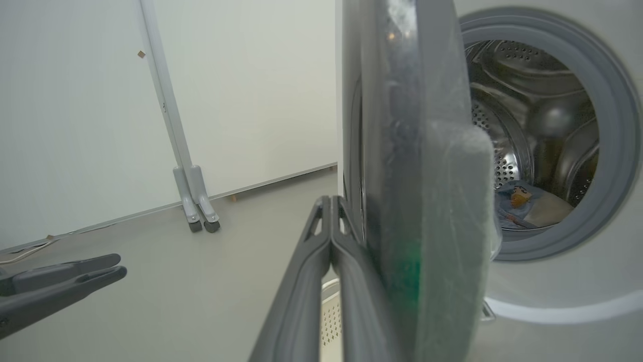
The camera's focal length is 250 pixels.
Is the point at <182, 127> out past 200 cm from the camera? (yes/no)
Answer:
no
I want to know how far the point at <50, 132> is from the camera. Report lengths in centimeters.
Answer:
82.5 cm
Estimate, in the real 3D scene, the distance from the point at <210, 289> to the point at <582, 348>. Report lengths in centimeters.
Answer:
82.8 cm
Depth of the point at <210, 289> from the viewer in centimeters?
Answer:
76.0 cm
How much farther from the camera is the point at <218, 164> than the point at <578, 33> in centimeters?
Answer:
90.1 cm
